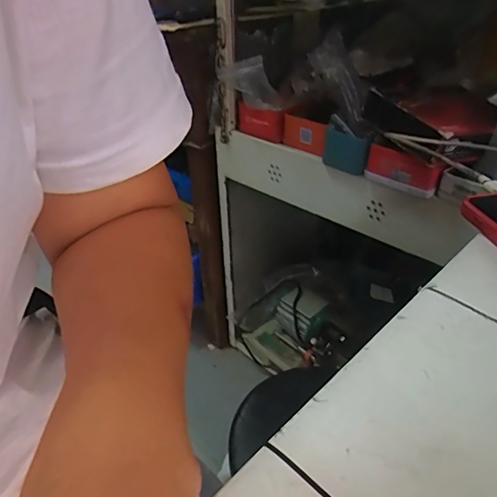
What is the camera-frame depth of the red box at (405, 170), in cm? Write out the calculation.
Edges: (367, 160), (438, 182)
Actual size across the line of sight ~ 10.2 cm
Apparent size = sqrt((438 - 367)**2 + (182 - 160)**2) = 74 px
Focal length ~ 440 px
Depth = focal length * actual size / apparent size = 440 * 10.2 / 74 = 60.6 cm
